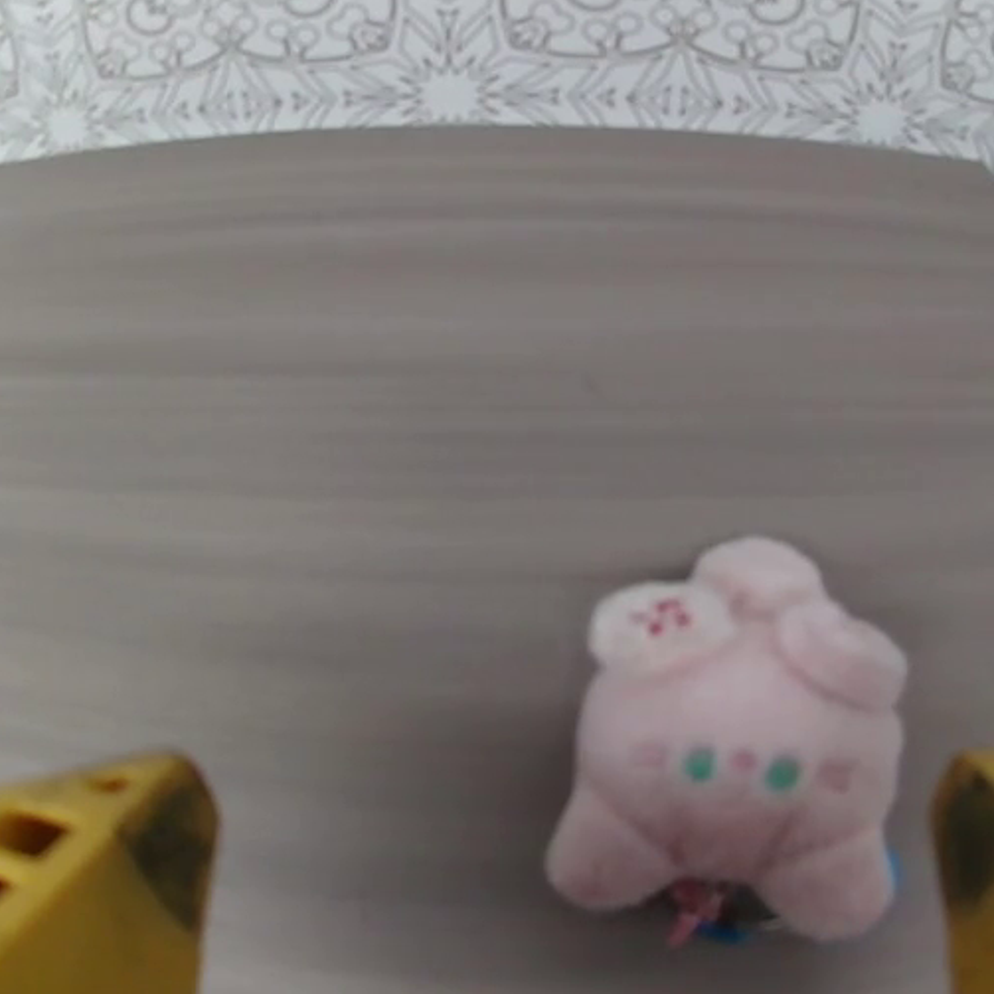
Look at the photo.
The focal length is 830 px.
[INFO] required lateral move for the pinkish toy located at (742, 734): Right
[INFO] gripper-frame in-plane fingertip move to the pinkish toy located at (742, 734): 2.9 centimetres to the right, 4.0 centimetres down
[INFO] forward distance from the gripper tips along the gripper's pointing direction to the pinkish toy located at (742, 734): 4.5 centimetres
